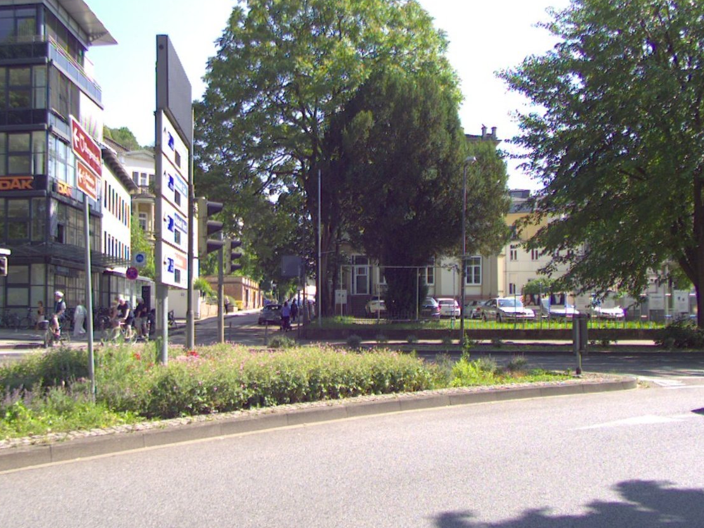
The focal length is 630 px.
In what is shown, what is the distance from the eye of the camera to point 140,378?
773 centimetres

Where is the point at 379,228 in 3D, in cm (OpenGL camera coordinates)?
(133, 174, -3333)

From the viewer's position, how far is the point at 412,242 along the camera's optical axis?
2998 centimetres

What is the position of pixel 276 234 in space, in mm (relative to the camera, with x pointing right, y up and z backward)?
(-5047, 1861, -41612)

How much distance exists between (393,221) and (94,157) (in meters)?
20.9

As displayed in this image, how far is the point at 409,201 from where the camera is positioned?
29.8 metres

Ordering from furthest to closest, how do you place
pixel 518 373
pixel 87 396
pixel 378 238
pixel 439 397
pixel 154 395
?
pixel 378 238, pixel 518 373, pixel 439 397, pixel 154 395, pixel 87 396

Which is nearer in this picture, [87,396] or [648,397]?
[87,396]

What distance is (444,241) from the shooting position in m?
30.5

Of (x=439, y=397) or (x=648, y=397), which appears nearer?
(x=439, y=397)

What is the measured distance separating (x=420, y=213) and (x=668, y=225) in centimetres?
1001

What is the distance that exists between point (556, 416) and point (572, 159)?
54.4 ft

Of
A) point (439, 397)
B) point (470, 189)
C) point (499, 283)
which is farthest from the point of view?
point (499, 283)

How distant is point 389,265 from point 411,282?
251cm

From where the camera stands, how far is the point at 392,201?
3043 centimetres

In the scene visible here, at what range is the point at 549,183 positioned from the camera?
25657 millimetres

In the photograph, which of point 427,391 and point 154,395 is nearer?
point 154,395

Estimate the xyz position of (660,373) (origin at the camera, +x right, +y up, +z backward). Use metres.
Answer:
(6.45, -2.26, -14.40)

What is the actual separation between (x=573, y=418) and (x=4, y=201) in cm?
3038

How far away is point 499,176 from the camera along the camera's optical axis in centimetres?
3194

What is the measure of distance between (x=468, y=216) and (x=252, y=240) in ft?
67.8

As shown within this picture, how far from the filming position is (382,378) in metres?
9.58

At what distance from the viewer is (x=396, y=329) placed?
28462 mm
